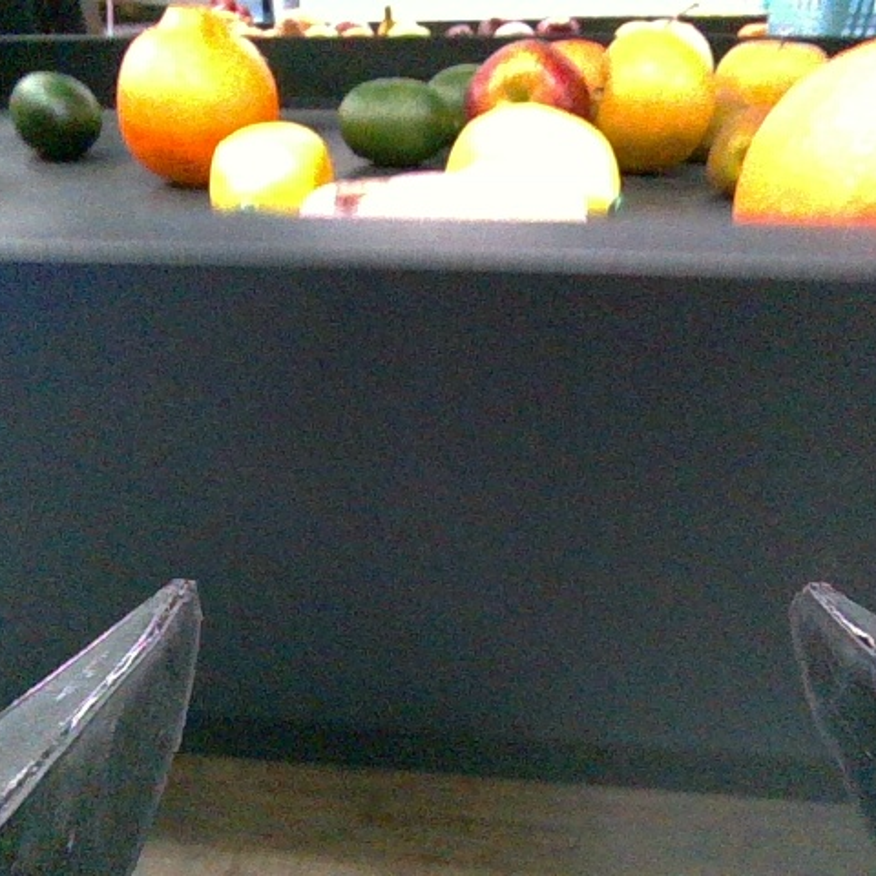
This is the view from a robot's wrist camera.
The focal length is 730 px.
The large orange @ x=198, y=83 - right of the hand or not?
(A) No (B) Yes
A
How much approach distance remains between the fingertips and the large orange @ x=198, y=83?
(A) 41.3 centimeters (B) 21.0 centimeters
A
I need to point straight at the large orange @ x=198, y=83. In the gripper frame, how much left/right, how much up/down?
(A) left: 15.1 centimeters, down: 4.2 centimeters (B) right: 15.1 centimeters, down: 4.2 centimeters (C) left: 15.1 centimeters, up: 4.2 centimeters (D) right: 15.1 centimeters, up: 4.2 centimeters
C
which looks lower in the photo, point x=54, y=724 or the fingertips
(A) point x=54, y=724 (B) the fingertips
A
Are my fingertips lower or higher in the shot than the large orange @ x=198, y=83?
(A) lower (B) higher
A
